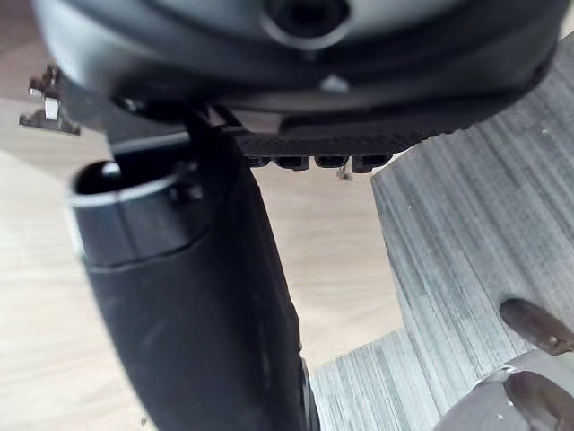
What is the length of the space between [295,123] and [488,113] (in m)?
0.045

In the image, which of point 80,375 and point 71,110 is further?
point 80,375

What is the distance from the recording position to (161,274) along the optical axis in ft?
0.156

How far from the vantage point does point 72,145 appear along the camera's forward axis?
13.78 inches

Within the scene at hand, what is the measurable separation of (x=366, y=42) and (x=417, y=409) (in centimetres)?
93.6

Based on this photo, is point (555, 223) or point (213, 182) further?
point (555, 223)

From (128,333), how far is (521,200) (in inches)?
28.93

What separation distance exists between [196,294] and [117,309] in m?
0.015

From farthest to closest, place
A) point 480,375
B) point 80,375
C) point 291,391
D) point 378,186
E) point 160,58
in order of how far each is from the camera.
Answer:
point 378,186 > point 480,375 > point 80,375 > point 291,391 > point 160,58

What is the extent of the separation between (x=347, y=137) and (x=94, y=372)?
385mm

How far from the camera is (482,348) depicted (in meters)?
0.621

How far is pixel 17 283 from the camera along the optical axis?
0.284 m

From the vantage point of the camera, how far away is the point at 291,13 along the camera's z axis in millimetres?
42

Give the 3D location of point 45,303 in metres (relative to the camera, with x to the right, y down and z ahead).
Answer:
(-0.273, 0.091, 0.293)

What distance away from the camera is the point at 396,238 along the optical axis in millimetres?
790

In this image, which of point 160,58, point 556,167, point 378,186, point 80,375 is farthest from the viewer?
point 378,186

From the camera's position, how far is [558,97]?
1.722ft

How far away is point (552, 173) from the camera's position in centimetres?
53.3

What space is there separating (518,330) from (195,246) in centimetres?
75.1

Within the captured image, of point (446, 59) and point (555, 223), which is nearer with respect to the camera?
point (446, 59)

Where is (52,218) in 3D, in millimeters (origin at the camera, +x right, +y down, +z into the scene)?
(-284, -3, 316)

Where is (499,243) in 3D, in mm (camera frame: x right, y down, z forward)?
(458, 50, 601)

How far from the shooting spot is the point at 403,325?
771 mm
